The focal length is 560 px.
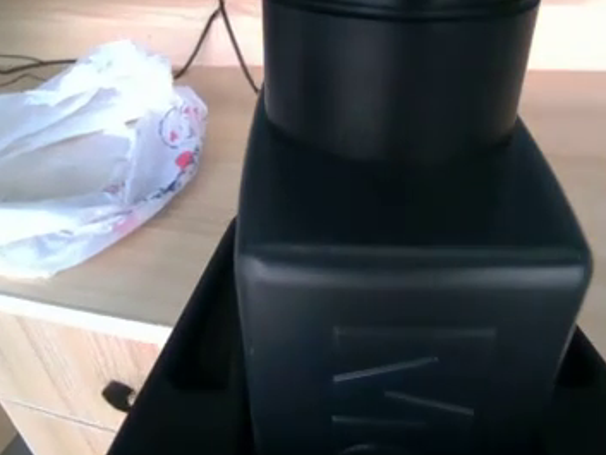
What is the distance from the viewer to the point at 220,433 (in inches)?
2.81

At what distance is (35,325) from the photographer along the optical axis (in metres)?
0.44

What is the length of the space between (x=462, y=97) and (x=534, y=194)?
0.01m

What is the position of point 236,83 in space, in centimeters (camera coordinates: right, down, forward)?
(-9.0, -19.4, 76.8)

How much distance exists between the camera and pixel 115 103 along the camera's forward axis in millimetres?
654

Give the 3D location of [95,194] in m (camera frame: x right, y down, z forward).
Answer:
(-0.166, -0.026, 0.456)

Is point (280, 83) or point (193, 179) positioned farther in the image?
point (193, 179)

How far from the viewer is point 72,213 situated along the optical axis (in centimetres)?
43.1

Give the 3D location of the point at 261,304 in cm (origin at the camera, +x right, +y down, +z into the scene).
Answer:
(-0.4, 0.8, 6.0)

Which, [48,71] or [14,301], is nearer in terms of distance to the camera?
[14,301]

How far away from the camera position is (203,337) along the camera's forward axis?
0.280ft

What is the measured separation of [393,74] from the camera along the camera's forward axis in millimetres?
63

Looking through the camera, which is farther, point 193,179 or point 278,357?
point 193,179

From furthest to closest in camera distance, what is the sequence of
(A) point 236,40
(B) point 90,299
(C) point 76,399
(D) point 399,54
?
(A) point 236,40
(C) point 76,399
(B) point 90,299
(D) point 399,54

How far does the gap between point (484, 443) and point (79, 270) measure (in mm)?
427

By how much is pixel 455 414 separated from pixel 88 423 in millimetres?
521

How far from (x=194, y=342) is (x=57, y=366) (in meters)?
0.44

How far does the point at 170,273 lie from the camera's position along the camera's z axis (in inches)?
17.04

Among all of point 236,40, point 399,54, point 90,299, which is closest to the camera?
point 399,54

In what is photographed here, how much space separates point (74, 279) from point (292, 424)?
41.1 centimetres

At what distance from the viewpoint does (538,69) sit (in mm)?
684

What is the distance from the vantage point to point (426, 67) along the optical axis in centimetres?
6.2
